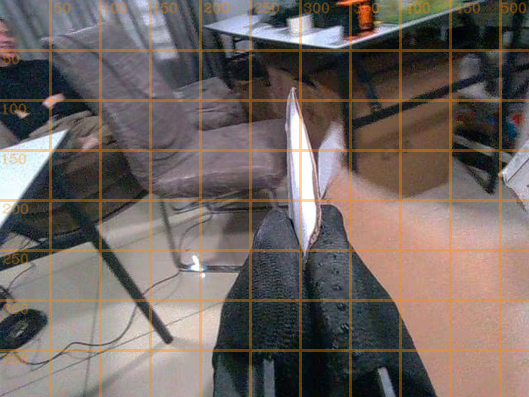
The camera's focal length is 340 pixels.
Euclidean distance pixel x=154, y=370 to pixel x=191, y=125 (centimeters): 85.5
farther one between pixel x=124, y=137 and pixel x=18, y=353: pixel x=18, y=353
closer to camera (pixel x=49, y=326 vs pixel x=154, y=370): pixel x=154, y=370
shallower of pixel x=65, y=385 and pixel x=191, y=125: pixel x=65, y=385
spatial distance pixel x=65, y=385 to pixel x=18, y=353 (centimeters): 28.1
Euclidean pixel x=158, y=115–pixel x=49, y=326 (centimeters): 86.9
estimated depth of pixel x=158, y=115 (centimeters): 117.5
